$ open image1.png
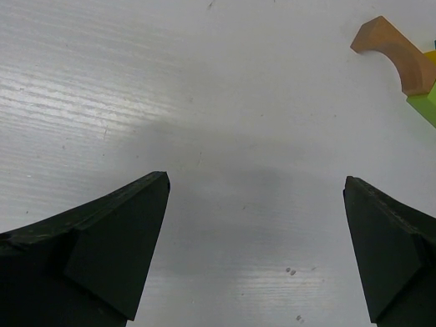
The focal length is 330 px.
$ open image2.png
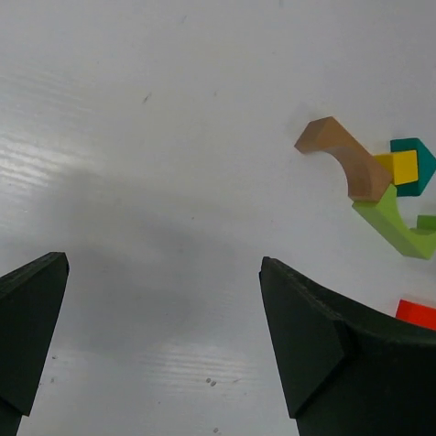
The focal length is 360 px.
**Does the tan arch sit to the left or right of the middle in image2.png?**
right

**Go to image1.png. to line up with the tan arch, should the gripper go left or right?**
right

